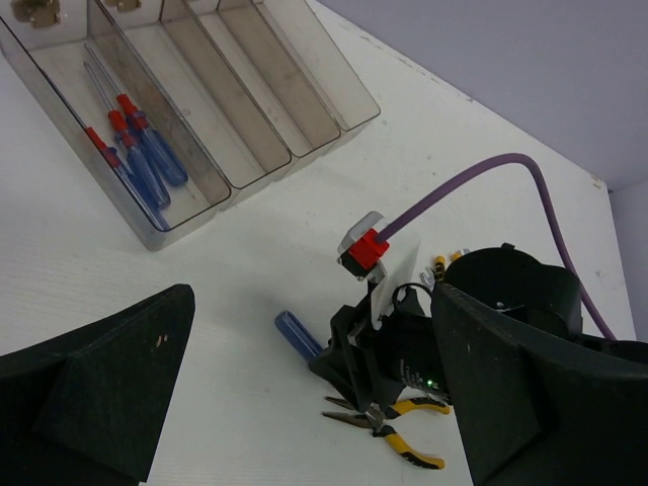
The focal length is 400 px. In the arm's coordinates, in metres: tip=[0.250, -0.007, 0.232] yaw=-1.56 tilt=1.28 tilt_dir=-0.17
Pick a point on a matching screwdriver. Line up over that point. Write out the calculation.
Matching screwdriver: pixel (158, 152)
Where the gripper would land: (183, 350)
Gap right in the picture ≈ -0.047 m
Gap up in the picture ≈ 0.181 m
Picture right, in the arm's axes = (cos(yaw), sin(yaw)) = (cos(-1.56), sin(-1.56)) = (0.011, -1.000)
Picture up, in the arm's axes = (-sin(yaw), cos(yaw)) = (1.000, 0.011)
Move = gap right × picture right + gap up × picture up = -0.047 × (0.011, -1.000) + 0.181 × (1.000, 0.011) = (0.180, 0.049) m
New position = tip + move = (0.250, -0.007) + (0.180, 0.049) = (0.430, 0.042) m
Length of the move = √(0.180² + 0.049²) = 0.187 m
Lined up before moving (within 0.02 m)? 0.187 ≥ 0.02, so no
